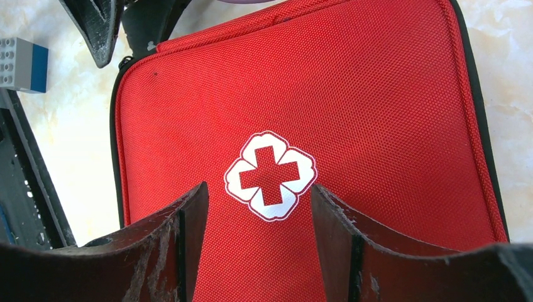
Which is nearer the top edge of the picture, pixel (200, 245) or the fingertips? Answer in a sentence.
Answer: The fingertips are nearer the top of the picture than pixel (200, 245).
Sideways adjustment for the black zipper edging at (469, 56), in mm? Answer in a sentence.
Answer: The side-to-side move that centers the gripper on the black zipper edging at (469, 56) is 122 mm right.
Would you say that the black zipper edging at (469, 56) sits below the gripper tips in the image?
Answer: No.
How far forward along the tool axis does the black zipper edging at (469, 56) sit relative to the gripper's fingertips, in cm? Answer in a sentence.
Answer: To be level with the black zipper edging at (469, 56), the gripper must still advance 6.3 cm.
